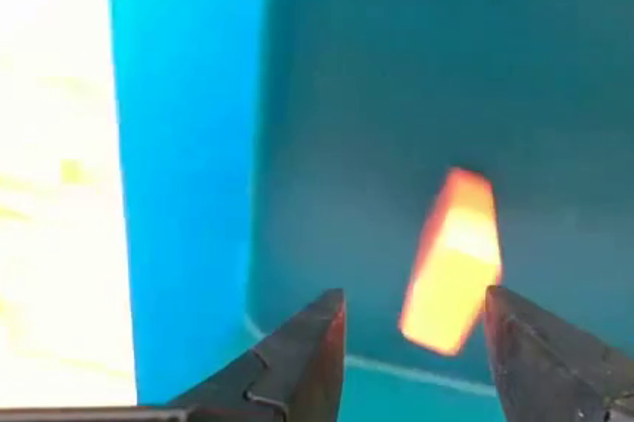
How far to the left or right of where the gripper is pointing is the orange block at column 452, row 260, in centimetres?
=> right by 0.7 centimetres
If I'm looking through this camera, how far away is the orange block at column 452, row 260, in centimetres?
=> 11.3 centimetres
